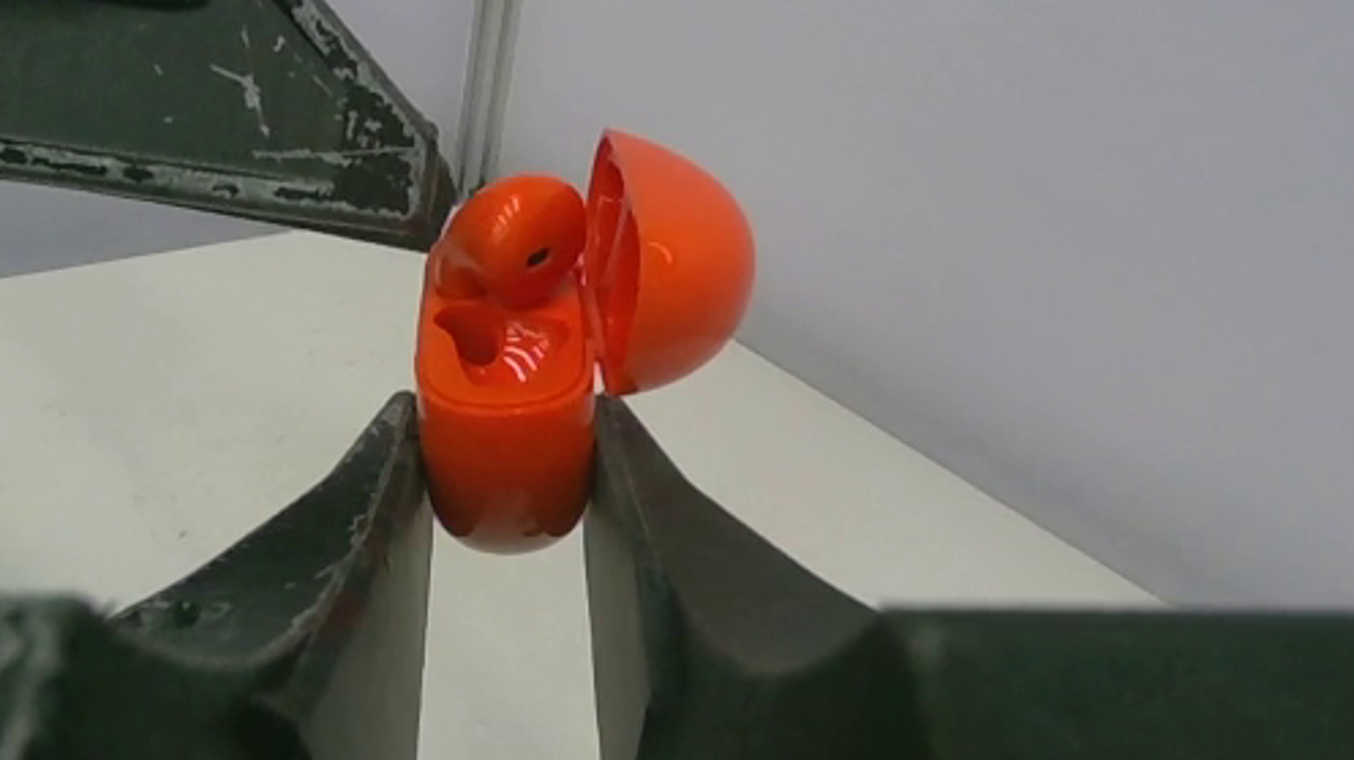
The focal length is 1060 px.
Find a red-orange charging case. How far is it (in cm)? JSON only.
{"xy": [551, 287], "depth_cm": 12.6}
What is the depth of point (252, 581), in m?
0.08
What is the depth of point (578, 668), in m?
0.47
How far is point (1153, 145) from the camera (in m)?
0.57
